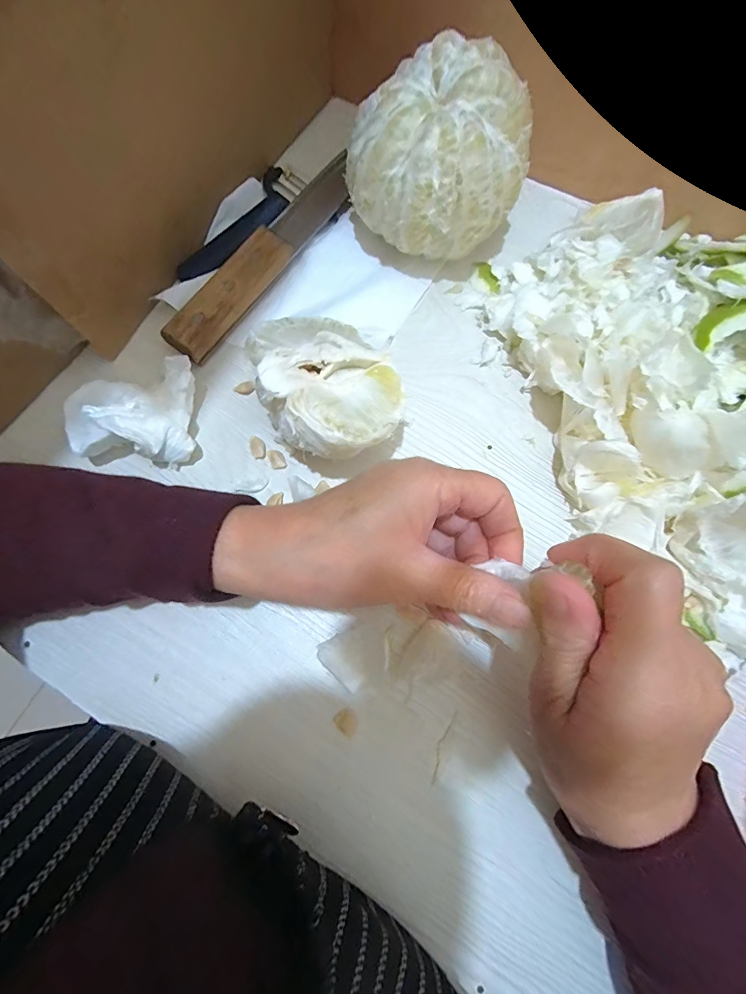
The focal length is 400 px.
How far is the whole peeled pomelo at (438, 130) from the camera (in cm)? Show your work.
Edge pixels: (443, 30), (441, 261)
True span: about 15.4 cm
Span in pixels = sqrt((443 - 441)^2 + (261 - 30)^2) = 231 px
Distance from the camera = focal length * true span / span in pixels = 400 * 15.4 / 231 = 26.7 cm
